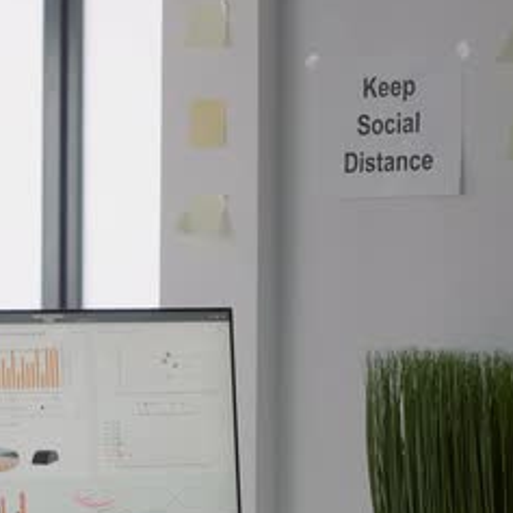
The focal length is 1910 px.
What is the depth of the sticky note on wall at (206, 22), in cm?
354.1
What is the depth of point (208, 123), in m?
3.545
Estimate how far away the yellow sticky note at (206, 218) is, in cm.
354.5
